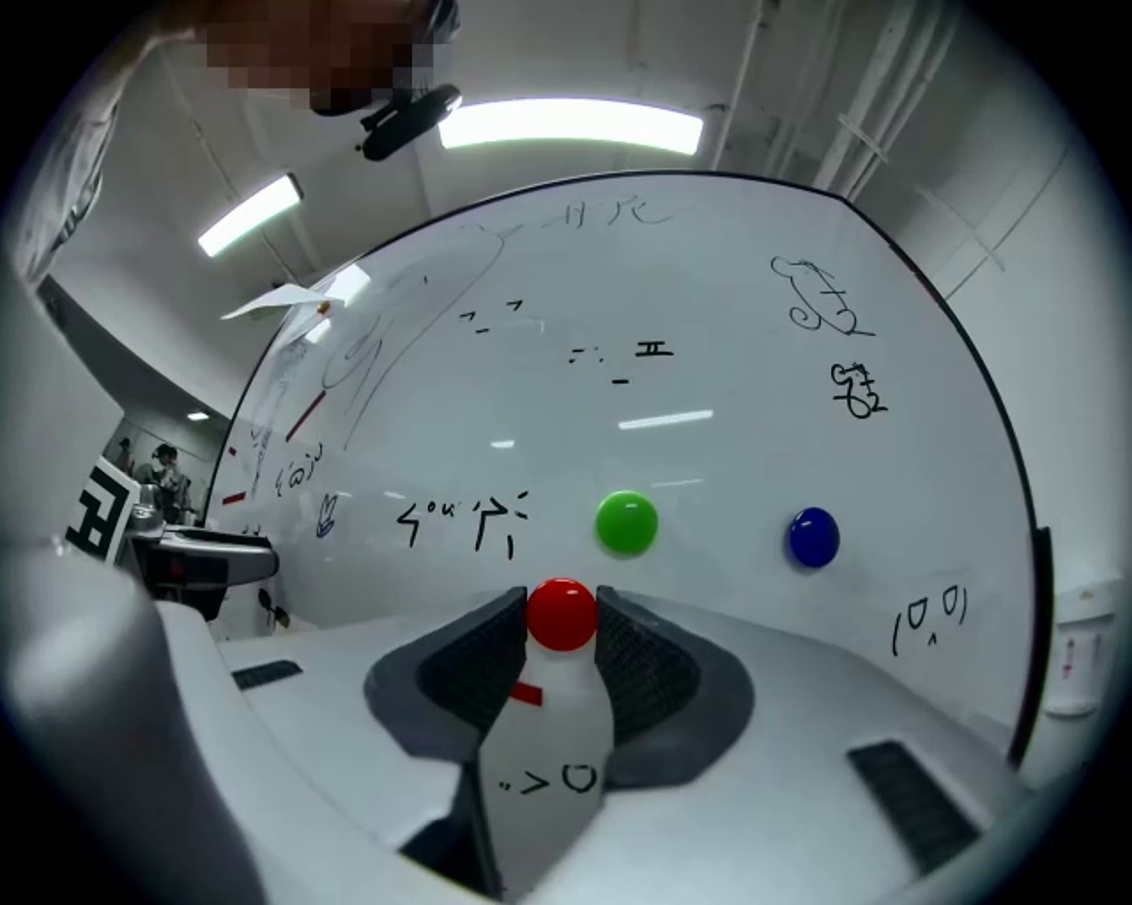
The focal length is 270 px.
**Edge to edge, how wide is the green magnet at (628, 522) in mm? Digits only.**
29

